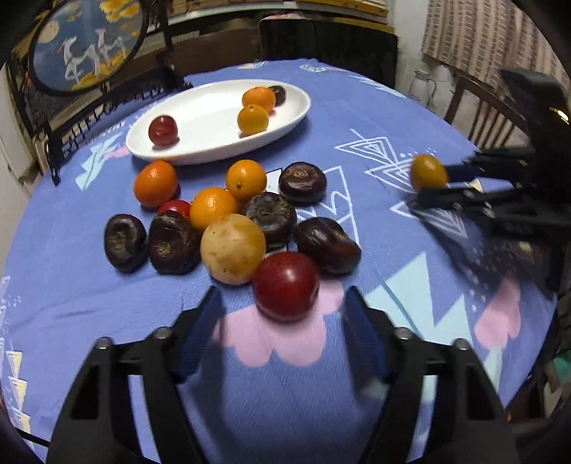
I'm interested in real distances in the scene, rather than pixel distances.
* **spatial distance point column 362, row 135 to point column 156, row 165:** 24.2 cm
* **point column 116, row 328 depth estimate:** 11.6 cm
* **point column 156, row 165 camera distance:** 16.8 cm
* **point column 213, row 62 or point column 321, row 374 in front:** Point column 321, row 374
